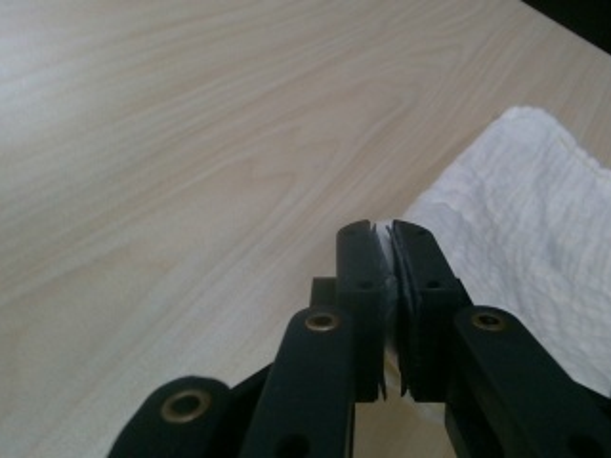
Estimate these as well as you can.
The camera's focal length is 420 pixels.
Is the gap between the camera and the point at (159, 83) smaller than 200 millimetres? no
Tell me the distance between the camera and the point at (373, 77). 292 millimetres
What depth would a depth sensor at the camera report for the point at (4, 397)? 140 millimetres
